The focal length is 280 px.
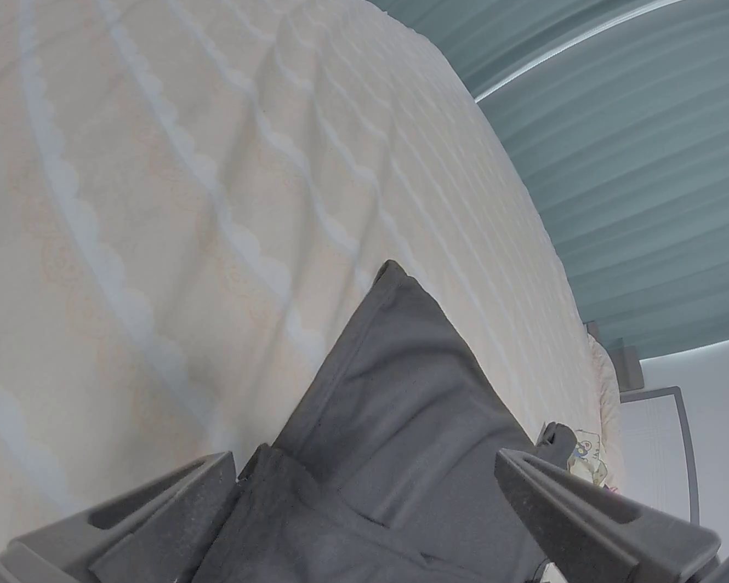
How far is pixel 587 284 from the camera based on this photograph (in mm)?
1367

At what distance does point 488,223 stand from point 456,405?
1.207 feet

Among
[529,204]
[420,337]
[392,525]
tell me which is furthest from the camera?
[529,204]

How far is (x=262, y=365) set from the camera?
15.0cm

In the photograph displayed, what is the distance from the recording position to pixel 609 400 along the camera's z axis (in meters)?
0.928

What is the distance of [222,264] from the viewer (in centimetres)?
15.4

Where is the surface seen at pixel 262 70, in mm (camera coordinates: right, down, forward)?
(-94, -209, 223)

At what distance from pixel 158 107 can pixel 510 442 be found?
484 millimetres

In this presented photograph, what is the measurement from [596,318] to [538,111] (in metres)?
1.208

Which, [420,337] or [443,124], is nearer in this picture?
[420,337]

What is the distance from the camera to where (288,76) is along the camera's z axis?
0.809ft

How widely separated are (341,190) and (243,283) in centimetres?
12.9

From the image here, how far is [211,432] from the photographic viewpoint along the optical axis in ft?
0.394

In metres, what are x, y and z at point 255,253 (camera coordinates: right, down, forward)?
(-0.067, -0.024, 0.169)

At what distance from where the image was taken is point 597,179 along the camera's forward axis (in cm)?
109.7

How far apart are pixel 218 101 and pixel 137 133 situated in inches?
2.85

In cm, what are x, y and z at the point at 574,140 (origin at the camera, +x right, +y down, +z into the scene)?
(97.4, -72.8, 107.3)

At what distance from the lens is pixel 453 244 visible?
36.4 cm

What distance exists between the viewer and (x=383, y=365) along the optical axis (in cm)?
20.7

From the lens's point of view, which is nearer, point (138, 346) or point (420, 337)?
point (138, 346)

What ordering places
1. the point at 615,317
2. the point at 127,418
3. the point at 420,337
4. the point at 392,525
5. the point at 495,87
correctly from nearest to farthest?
the point at 127,418
the point at 392,525
the point at 420,337
the point at 495,87
the point at 615,317

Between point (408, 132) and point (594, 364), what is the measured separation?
1366 millimetres
